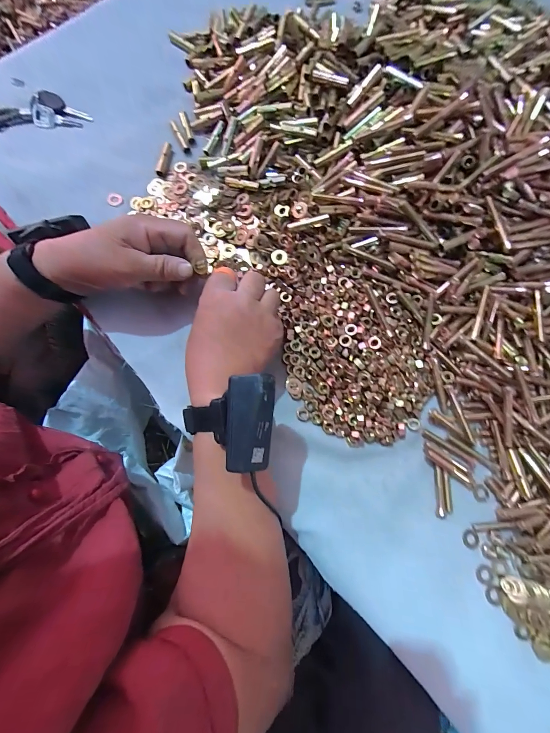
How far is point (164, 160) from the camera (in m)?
0.36
